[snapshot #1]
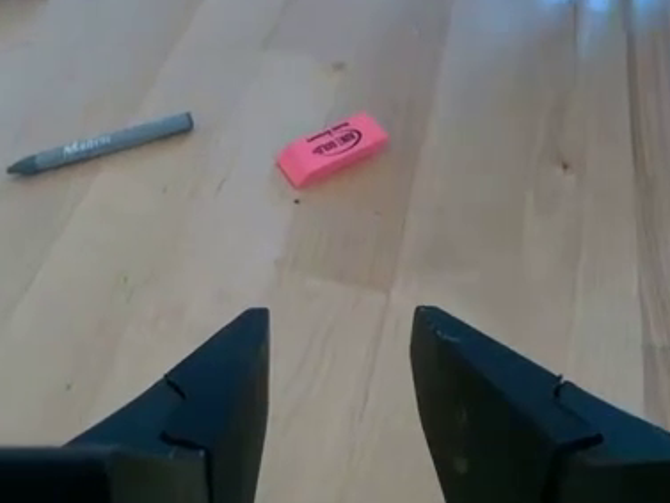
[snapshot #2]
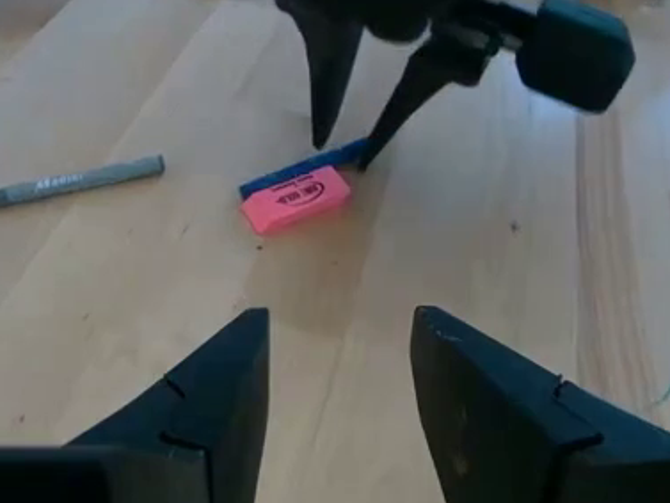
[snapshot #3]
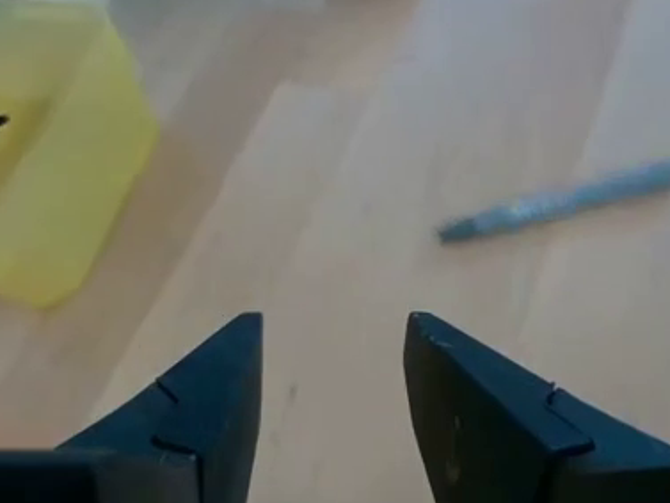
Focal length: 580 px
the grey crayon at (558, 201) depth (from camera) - 0.227 metres
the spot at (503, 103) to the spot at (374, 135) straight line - 0.057 metres
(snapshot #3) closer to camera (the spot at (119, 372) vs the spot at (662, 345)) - the spot at (662, 345)
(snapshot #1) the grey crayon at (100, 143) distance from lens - 0.265 metres
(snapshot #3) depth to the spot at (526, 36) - 0.269 metres
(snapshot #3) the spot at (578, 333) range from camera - 0.207 metres
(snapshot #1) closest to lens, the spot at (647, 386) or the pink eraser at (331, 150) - the spot at (647, 386)
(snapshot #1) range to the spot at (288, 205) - 0.256 metres
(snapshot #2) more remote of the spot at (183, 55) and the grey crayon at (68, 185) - the spot at (183, 55)
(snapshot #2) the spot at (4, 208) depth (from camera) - 0.263 metres
